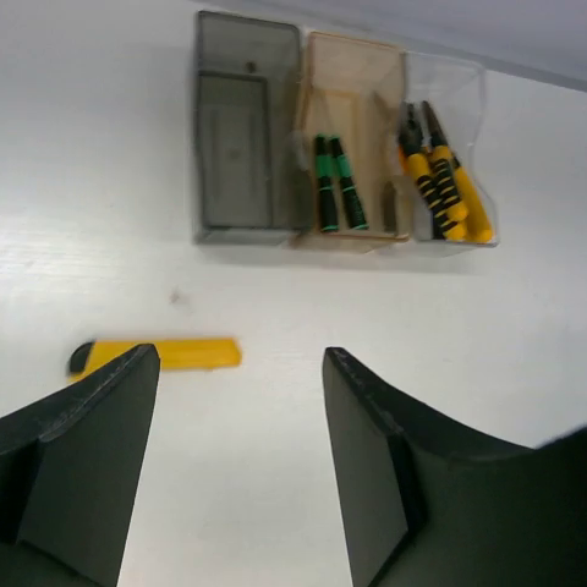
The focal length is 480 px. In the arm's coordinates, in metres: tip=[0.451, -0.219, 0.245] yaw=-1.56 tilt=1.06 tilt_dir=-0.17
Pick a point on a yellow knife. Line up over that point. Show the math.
Yellow knife: at (196, 354)
Going straight down, the gripper lands at: (157, 364)
Gap right in the picture ≈ 0.028 m
Gap up in the picture ≈ 0.008 m
Picture right, in the arm's axes = (cos(yaw), sin(yaw)) = (cos(-1.56), sin(-1.56)) = (0.011, -1.000)
Picture up, in the arm's axes = (-sin(yaw), cos(yaw)) = (1.000, 0.011)
Move = gap right × picture right + gap up × picture up = 0.028 × (0.011, -1.000) + 0.008 × (1.000, 0.011) = (0.008, -0.028) m
Goal = tip + move = (0.451, -0.219) + (0.008, -0.028) = (0.459, -0.247) m
Distance to move = √(0.008² + (-0.028)²) = 0.029 m
Lined up before moving (within 0.02 m)? 0.029 ≥ 0.02, so no
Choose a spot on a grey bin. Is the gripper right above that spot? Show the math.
Grey bin: at (243, 129)
Going straight down, the gripper lands at: (157, 364)
Gap right in the picture ≈ 0.064 m
Gap up in the picture ≈ 0.197 m
Picture right, in the arm's axes = (cos(yaw), sin(yaw)) = (cos(-1.56), sin(-1.56)) = (0.011, -1.000)
Picture up, in the arm's axes = (-sin(yaw), cos(yaw)) = (1.000, 0.011)
Move = gap right × picture right + gap up × picture up = 0.064 × (0.011, -1.000) + 0.197 × (1.000, 0.011) = (0.198, -0.062) m
Goal = tip + move = (0.451, -0.219) + (0.198, -0.062) = (0.649, -0.281) m
Distance to move = √(0.198² + (-0.062)²) = 0.207 m
Lined up (within 0.02 m)? 0.207 ≥ 0.02, so no
